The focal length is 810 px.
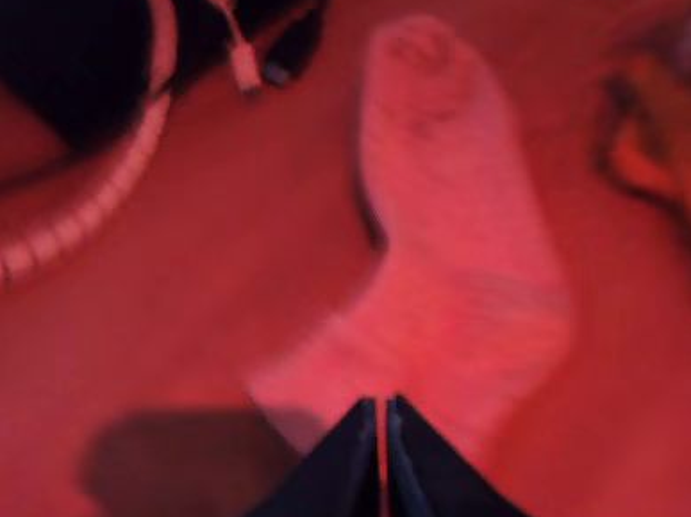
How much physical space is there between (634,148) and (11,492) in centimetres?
29.3

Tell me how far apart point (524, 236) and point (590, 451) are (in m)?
0.092

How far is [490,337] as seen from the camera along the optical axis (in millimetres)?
316

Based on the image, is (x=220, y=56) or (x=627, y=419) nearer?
(x=627, y=419)

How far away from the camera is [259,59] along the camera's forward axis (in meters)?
0.409

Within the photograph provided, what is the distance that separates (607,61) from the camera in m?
0.407

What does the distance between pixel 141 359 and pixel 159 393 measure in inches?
0.67

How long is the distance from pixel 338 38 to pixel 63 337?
8.06 inches

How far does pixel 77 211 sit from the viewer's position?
0.355 meters

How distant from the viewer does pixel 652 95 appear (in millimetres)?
370

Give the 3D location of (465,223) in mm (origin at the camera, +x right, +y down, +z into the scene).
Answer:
(51, -15, 343)

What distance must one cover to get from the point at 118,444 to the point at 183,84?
180 millimetres

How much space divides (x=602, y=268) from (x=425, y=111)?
103 mm

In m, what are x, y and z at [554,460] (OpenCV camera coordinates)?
(0.077, 0.075, 0.300)

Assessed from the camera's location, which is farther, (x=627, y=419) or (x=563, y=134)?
(x=563, y=134)

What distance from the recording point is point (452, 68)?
1.207 ft

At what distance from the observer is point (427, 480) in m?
0.100

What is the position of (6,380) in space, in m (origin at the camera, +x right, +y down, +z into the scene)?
(-0.134, 0.048, 0.322)

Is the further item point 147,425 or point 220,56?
point 220,56

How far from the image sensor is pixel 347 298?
1.108ft

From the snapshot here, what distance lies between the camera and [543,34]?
0.418 m
